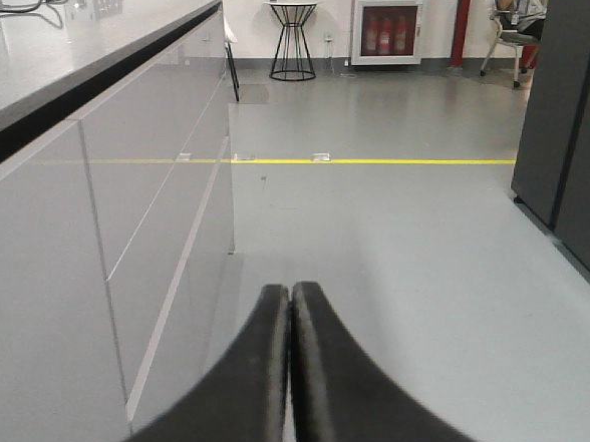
> Point (364, 380) is how far from point (374, 206) (m)? Digits only.
2.234
> Compare point (261, 284) with point (152, 310): which one is closer to the camera?
point (152, 310)
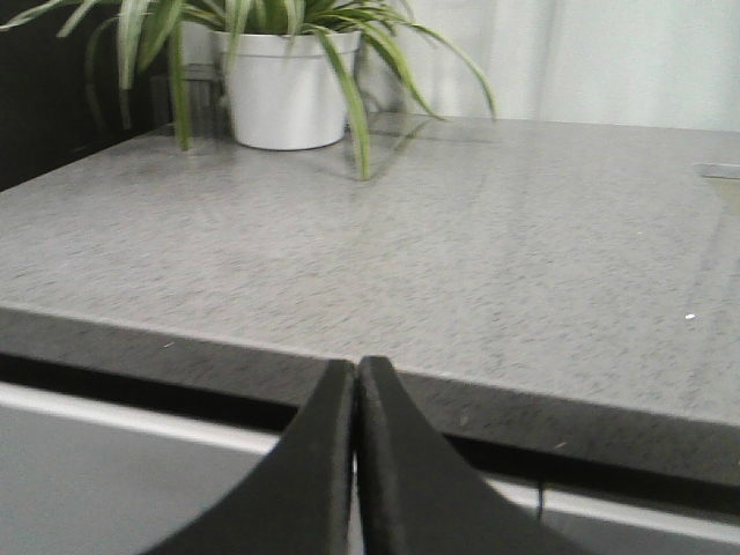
> Point (656, 503) is how far from point (264, 116) (m)? Digits only.
0.542
> Compare point (264, 116) with point (296, 407): which one is closer to the camera?
point (296, 407)
